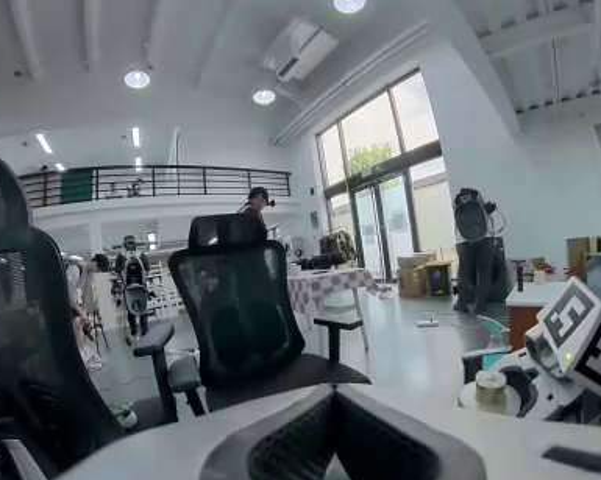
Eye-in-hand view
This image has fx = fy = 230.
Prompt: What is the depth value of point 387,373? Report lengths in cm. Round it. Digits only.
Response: 148

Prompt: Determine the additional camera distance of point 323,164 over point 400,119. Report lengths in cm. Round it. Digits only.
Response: 188

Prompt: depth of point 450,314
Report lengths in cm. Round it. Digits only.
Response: 244

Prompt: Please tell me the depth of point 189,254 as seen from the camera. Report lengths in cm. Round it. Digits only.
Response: 97

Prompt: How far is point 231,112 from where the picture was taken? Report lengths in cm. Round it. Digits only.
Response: 644

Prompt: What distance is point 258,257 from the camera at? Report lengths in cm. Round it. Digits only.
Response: 108

